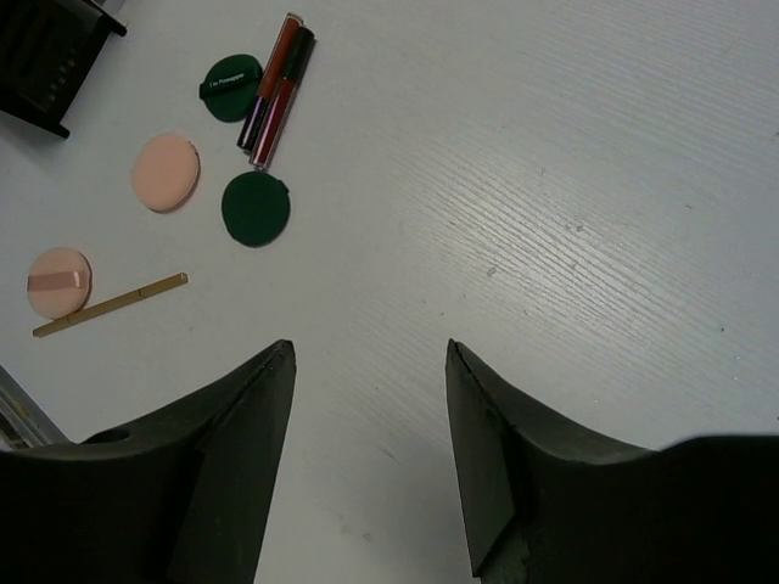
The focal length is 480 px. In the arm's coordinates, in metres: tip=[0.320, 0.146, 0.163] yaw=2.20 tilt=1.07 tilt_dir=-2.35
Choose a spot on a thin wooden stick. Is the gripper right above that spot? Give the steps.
Thin wooden stick: at (177, 280)
Going straight down, the gripper lands at: (450, 363)
Offset right in the image ≈ -0.203 m
Offset up in the image ≈ 0.060 m
Image right, in the arm's axes = (cos(yaw), sin(yaw)) = (cos(2.20), sin(2.20)) = (-0.589, 0.808)
Image up, in the arm's axes = (-sin(yaw), cos(yaw)) = (-0.808, -0.589)
Move = offset right * image right + offset up * image up = -0.203 * (-0.589, 0.808) + 0.060 * (-0.808, -0.589) = (0.071, -0.199) m
Target = tip + move = (0.320, 0.146) + (0.071, -0.199) = (0.391, -0.053) m
Distance to move = sqrt(0.071^2 + (-0.199)^2) = 0.211 m
Lined up (within 0.02 m)? 0.211 >= 0.02, so no
